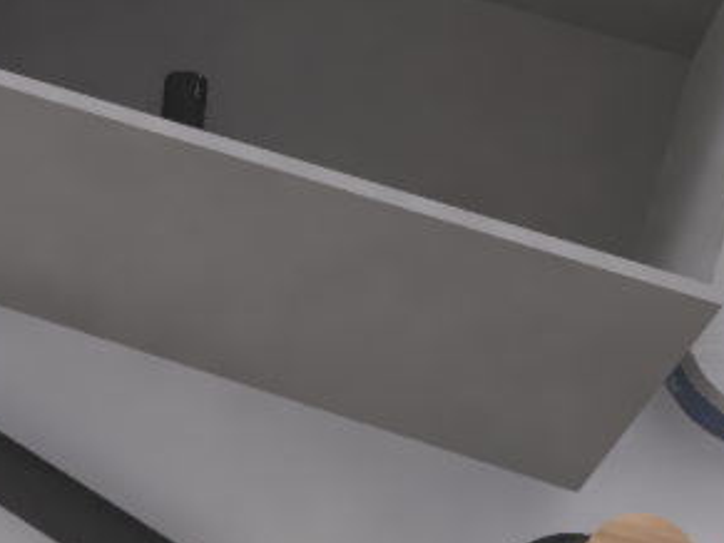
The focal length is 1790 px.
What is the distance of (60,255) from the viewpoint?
64.5 cm

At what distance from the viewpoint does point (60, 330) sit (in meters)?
0.73

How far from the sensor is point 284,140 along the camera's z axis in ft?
2.49

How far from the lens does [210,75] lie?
767 mm

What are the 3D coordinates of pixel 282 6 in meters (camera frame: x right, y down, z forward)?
(-0.035, -0.114, 0.781)

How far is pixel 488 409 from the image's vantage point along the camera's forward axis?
2.154 ft

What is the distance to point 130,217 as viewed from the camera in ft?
1.93

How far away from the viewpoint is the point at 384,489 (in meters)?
0.71

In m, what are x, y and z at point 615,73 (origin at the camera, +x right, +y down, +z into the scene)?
(0.106, -0.083, 0.779)

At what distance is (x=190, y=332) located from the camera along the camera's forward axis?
0.68 metres

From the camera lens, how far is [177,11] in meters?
0.78

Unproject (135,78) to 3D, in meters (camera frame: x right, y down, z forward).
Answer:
(-0.096, -0.082, 0.764)
